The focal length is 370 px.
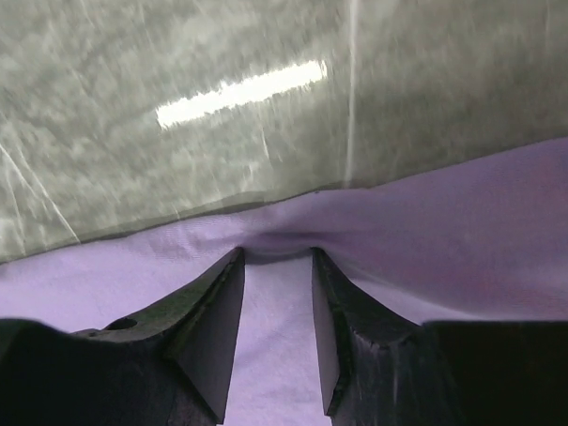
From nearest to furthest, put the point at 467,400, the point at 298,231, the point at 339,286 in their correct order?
the point at 467,400, the point at 339,286, the point at 298,231

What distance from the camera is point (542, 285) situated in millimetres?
126

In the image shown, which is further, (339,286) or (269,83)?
(269,83)

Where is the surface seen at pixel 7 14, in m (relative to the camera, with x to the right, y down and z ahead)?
(-0.110, -0.079, 0.147)

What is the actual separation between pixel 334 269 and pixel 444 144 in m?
0.055

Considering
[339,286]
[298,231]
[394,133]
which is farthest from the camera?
[298,231]

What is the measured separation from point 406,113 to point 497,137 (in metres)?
0.029

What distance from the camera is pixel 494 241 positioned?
0.408ft

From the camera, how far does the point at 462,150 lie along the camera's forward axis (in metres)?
0.118

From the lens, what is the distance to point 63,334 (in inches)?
1.59

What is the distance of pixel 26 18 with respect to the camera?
0.478 feet

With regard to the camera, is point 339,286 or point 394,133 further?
point 394,133

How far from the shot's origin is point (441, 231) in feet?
0.418

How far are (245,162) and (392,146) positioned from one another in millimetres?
55

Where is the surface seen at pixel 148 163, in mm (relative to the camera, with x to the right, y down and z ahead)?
(-57, -21, 157)

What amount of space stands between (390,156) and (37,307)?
224mm

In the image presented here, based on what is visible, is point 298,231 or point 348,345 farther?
point 298,231

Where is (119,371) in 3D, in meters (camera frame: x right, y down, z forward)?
(-0.022, 0.021, 0.050)

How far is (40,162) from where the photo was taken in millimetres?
176

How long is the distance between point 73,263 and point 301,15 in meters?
0.169

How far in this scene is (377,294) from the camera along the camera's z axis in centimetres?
14.7

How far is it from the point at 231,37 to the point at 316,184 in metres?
0.059

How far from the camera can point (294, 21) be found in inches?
4.62
